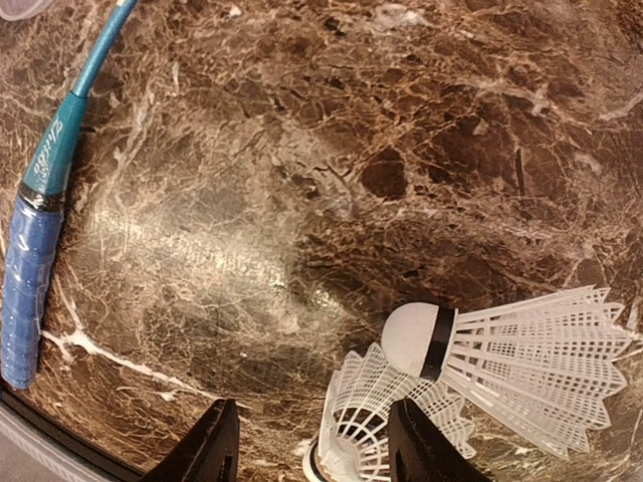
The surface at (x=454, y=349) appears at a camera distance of 10cm.
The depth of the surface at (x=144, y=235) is 13cm.
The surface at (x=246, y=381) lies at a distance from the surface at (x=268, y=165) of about 10cm.
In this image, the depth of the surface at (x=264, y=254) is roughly 13cm.
